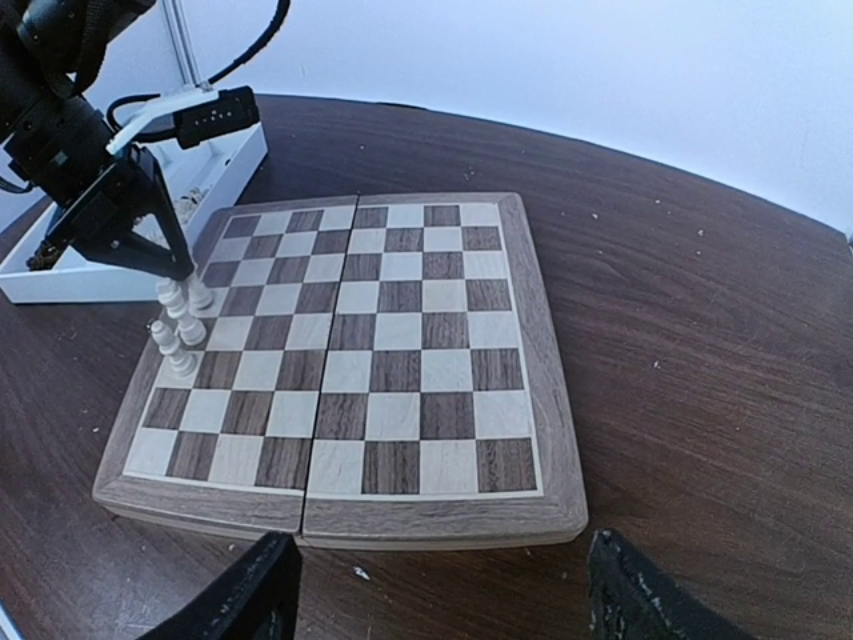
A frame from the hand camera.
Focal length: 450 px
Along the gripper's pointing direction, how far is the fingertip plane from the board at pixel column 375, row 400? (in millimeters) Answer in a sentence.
The axial distance from the jaws to the board at pixel column 375, row 400 is 149 millimeters.

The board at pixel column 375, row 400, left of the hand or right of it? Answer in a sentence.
With respect to the fingers, the board at pixel column 375, row 400 is located on the left.

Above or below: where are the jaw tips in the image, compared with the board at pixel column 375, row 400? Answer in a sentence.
The jaw tips appear below the board at pixel column 375, row 400 in the image.

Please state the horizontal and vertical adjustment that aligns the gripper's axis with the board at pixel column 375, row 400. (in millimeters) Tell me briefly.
Go 35 millimeters to the left and 58 millimeters down.

